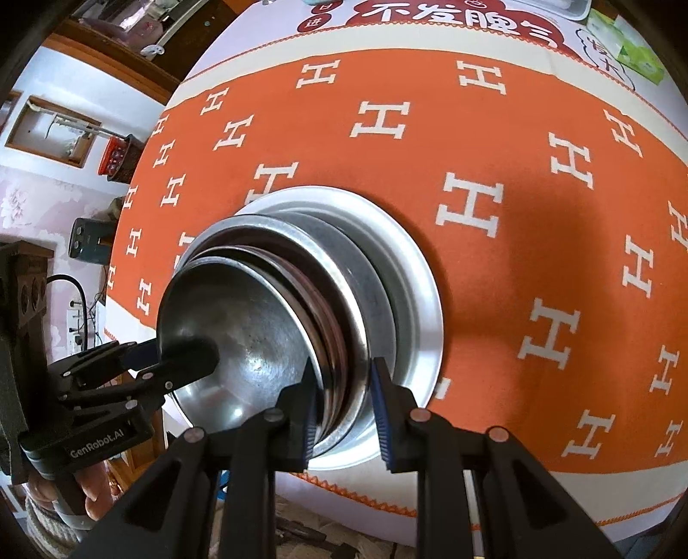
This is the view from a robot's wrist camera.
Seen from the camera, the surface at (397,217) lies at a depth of 7 inches.
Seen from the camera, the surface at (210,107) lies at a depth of 11 inches.
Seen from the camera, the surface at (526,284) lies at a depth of 6 inches.
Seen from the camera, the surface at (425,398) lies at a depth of 6 inches.
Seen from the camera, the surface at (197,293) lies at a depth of 6 inches.
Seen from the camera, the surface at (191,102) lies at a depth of 11 inches.
